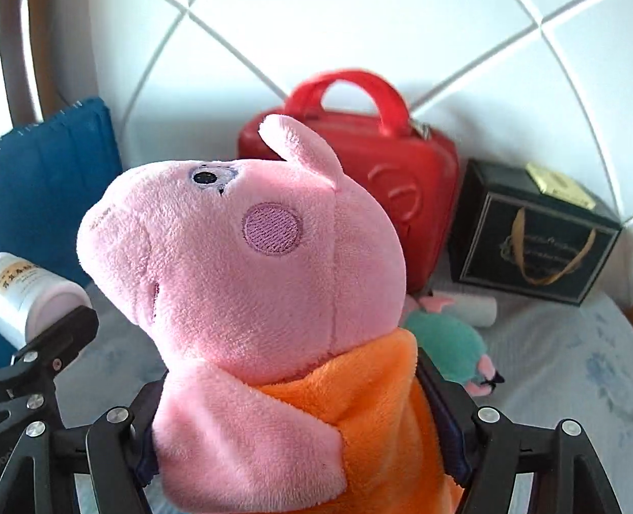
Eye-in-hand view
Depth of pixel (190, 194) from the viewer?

0.084 meters

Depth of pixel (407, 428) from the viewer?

0.082 meters

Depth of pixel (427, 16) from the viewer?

0.343 meters

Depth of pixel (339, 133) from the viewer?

0.348 meters

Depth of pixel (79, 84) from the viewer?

0.538 meters

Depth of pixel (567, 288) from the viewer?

0.410 meters

